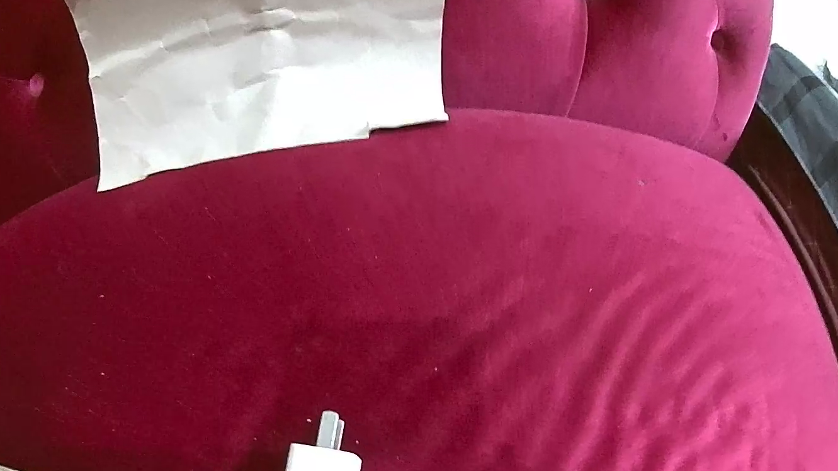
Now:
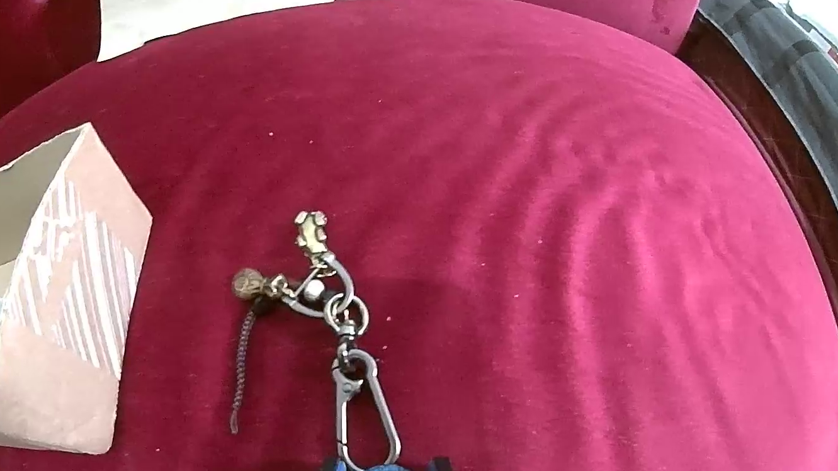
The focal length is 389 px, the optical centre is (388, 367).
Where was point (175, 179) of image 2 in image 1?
[206, 465]
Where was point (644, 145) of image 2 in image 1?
[712, 374]
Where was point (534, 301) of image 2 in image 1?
out of view
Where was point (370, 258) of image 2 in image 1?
out of view
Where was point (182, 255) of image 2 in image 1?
out of view
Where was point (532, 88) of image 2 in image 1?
[607, 317]
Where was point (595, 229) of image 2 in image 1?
out of view
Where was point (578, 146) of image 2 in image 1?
[648, 409]
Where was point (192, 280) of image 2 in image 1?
out of view
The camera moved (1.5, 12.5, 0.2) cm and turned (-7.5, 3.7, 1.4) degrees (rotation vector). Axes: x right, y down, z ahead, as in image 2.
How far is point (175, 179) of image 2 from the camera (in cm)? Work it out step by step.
Match in image 1: (206, 465)
Lens distortion: too large to triangulate
Depth by eye ≈ 16.2 cm
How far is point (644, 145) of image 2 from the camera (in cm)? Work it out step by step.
Match in image 1: (712, 374)
Lens distortion: too large to triangulate
Depth by eye ≈ 18.6 cm
